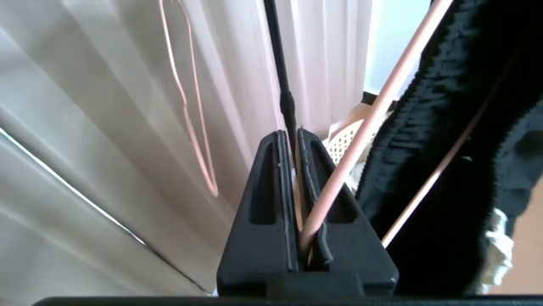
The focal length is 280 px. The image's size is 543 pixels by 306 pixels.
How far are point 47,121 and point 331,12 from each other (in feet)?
3.34

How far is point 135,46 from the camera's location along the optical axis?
1.947ft

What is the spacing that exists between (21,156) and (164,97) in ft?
1.02

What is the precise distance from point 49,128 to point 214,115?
0.41 m

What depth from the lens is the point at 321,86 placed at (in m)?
1.28

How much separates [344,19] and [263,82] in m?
0.55

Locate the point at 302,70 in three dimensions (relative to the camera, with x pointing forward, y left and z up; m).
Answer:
(1.094, -0.133, 0.322)

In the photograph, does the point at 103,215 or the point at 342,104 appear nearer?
the point at 103,215

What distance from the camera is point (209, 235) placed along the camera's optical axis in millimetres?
1091

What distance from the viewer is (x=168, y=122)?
73.6cm

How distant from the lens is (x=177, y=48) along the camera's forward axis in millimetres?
670

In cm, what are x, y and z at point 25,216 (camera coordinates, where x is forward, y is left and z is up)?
(55.7, 49.0, -12.8)

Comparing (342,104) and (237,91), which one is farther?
(342,104)

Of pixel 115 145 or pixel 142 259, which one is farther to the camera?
pixel 142 259

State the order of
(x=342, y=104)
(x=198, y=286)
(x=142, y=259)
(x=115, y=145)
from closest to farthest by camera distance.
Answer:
1. (x=115, y=145)
2. (x=142, y=259)
3. (x=198, y=286)
4. (x=342, y=104)

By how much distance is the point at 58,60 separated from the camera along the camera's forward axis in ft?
1.61

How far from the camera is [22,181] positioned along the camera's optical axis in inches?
20.74

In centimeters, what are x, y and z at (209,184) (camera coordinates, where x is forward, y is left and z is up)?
(97.1, 20.8, -10.8)

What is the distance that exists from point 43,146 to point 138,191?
0.867 ft

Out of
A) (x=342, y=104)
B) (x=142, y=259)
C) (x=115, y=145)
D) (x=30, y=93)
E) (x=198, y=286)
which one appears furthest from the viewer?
(x=342, y=104)

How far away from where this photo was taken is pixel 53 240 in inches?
24.49

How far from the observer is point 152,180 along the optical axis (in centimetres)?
77.9

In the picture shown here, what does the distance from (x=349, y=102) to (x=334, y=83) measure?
303mm
